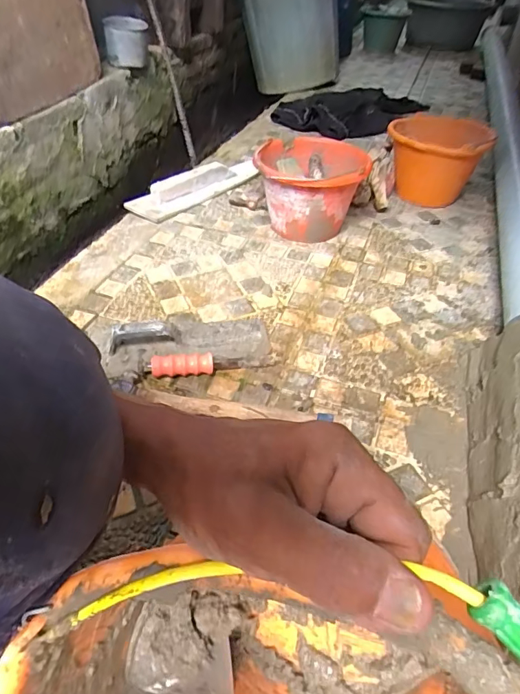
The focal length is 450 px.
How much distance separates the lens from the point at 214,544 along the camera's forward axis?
0.177 meters

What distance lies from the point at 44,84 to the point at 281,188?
0.607 metres

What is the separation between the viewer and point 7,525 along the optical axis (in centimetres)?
13.0

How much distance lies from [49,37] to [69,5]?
0.110 meters

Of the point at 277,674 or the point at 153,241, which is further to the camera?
the point at 153,241

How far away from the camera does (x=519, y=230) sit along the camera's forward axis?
0.899 m

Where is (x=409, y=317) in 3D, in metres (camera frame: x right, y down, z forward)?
(0.274, -0.055, 0.818)

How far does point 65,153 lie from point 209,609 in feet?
3.636

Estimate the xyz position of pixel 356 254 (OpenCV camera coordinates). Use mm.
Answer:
(212, -202, 978)

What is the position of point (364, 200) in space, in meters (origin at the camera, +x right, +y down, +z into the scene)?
(0.268, -0.375, 1.141)

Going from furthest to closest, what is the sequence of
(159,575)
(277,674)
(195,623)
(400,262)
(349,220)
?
(349,220)
(400,262)
(277,674)
(195,623)
(159,575)

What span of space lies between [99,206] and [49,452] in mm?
1330

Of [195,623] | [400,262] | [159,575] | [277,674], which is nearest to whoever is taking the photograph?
[159,575]

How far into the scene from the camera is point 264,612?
0.416 metres

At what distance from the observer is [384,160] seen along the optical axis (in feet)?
3.792

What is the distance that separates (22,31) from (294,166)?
64.4 centimetres

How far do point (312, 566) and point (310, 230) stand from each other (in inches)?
34.92

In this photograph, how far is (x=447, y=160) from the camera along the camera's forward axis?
3.466ft

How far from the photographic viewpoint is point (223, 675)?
0.343m

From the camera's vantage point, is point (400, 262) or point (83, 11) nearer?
point (400, 262)

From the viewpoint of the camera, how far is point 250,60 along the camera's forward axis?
1.998 metres

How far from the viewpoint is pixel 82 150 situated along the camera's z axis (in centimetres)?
120.7
